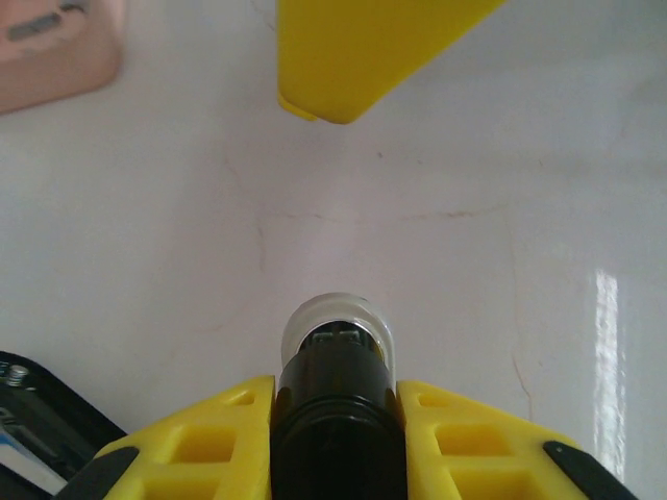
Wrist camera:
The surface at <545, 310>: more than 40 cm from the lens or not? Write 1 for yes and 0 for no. 0
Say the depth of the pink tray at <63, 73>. About 29.0 cm.
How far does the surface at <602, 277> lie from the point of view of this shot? 19.3 cm from the camera.
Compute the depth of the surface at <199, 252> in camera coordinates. Roughly 23.7 cm from the viewpoint.
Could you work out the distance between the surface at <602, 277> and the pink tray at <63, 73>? Looks like 36.4 cm.
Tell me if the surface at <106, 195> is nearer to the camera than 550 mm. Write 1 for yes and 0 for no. 1
